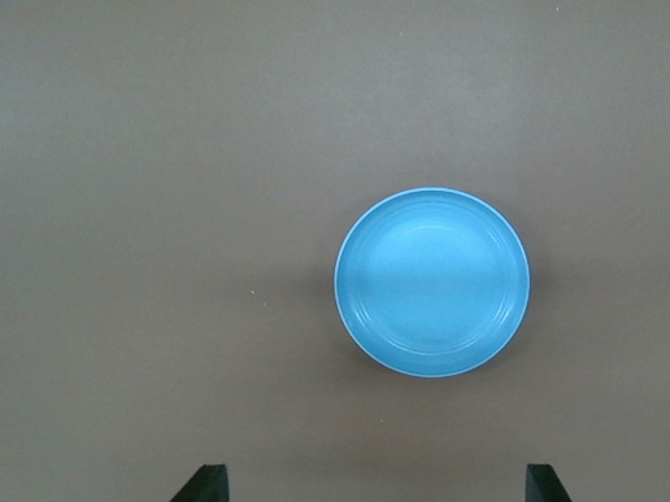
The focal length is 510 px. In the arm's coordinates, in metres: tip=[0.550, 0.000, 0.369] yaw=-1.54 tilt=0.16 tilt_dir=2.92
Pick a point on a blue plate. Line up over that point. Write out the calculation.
Blue plate: pixel (430, 270)
Where the gripper would land: (414, 258)
Error right in the image ≈ 0.017 m
Error up in the image ≈ -0.013 m
Image right, in the arm's axes = (cos(yaw), sin(yaw)) = (cos(-1.54), sin(-1.54)) = (0.031, -1.000)
Image up, in the arm's axes = (-sin(yaw), cos(yaw)) = (1.000, 0.031)
Move = error right × image right + error up × image up = 0.017 × (0.031, -1.000) + (-0.013) × (1.000, 0.031) = (-0.012, -0.017) m
Goal = tip + move = (0.550, 0.000) + (-0.012, -0.017) = (0.538, -0.017) m
Length of the move = √((-0.012)² + (-0.017)²) = 0.021 m
Lined up to begin with (within 0.02 m)? 0.021 ≥ 0.02, so no
